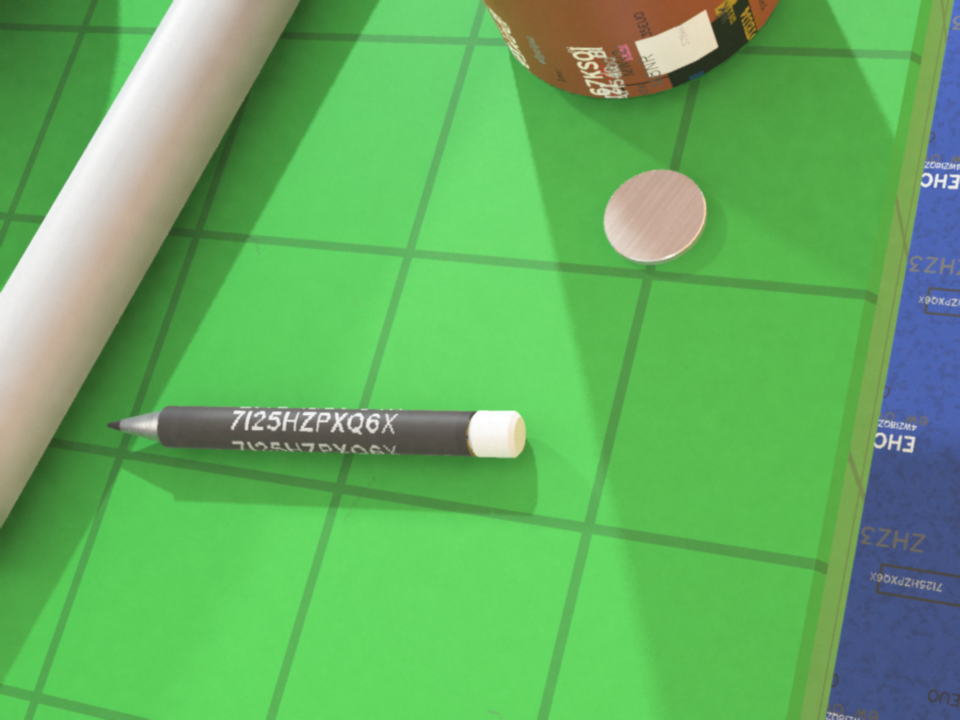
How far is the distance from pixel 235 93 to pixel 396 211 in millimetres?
48

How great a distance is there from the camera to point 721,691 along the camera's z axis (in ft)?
0.910

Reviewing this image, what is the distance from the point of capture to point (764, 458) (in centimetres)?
29.2

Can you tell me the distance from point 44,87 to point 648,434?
0.187m

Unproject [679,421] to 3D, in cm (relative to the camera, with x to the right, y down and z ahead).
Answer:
(3.8, 1.2, 30.1)

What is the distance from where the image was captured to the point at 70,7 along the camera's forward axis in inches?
15.80

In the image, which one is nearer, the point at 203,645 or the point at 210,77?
the point at 203,645

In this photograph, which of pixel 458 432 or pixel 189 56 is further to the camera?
pixel 189 56

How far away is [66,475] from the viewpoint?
343 millimetres

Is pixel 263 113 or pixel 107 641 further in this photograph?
pixel 263 113

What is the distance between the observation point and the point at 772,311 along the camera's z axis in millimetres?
304

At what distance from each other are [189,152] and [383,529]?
0.098 m

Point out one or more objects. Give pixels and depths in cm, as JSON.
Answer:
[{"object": "pen", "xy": [333, 430], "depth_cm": 31.5}]

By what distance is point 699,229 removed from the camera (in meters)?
0.314

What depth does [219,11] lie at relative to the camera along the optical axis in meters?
0.351

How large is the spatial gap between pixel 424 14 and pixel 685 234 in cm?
9.0

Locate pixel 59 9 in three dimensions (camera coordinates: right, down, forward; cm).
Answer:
(-10.8, -9.0, 40.2)

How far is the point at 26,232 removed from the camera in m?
0.375
